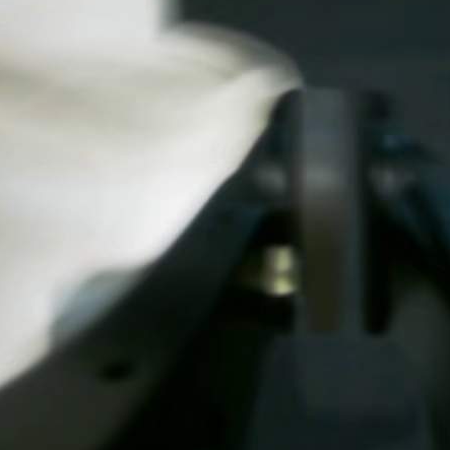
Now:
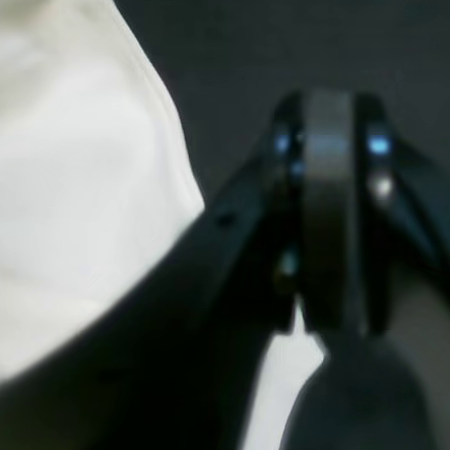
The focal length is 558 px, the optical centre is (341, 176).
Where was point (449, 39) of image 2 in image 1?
out of view
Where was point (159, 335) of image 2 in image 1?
on the gripper
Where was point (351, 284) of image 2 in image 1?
on the gripper
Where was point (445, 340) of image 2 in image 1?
on the gripper
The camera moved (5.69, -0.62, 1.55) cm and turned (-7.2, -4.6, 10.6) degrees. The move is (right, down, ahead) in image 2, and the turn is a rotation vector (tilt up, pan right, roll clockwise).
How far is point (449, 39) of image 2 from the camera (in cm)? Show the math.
Match in image 1: out of view, so can't triangulate
Depth by eye ~ 22.6 cm
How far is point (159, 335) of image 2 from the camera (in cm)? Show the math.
Match in image 1: it moves with the camera, so can't triangulate
Depth by eye ~ 6.2 cm
